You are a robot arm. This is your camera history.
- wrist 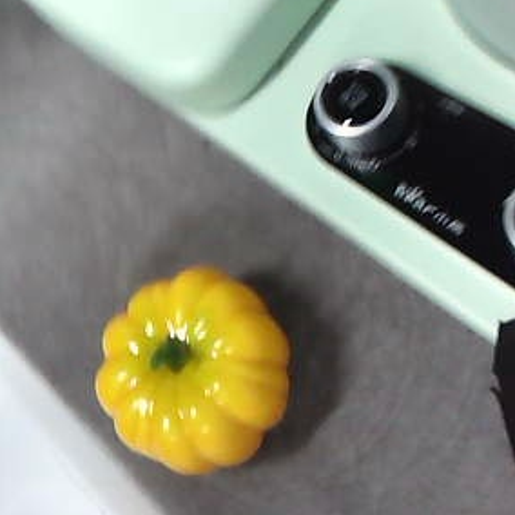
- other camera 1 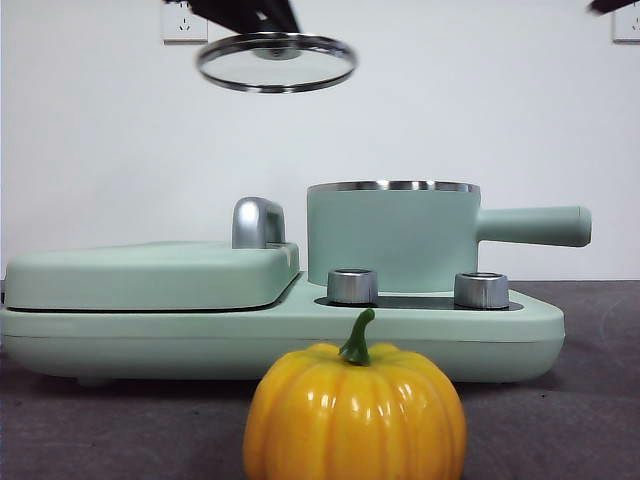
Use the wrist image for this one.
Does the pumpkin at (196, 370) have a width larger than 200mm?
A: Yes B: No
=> B: No
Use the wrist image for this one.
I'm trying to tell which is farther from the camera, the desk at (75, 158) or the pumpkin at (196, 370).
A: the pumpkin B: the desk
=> B: the desk
